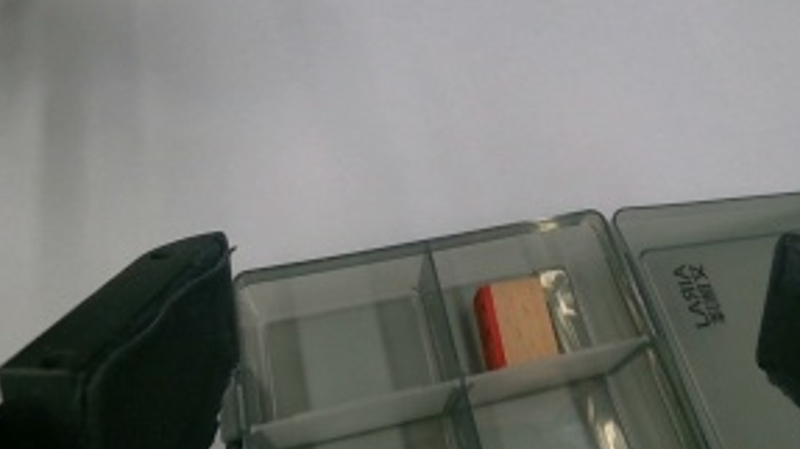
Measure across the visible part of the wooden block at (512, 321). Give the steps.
Real size ~ 2.5 cm
Edges: (482, 328), (547, 315)
Size in pixels = sqrt((547 - 482)**2 + (328 - 315)**2) = 66 px
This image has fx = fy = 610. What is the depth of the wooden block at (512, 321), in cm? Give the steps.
Distance = focal length * real size / size in pixels = 610 * 2.5 / 66 = 23.1 cm
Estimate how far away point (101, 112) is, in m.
0.264
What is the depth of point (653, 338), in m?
0.197
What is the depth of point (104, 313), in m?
0.067
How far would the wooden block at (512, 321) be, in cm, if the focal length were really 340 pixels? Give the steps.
Distance = focal length * real size / size in pixels = 340 * 2.5 / 66 = 12.9 cm
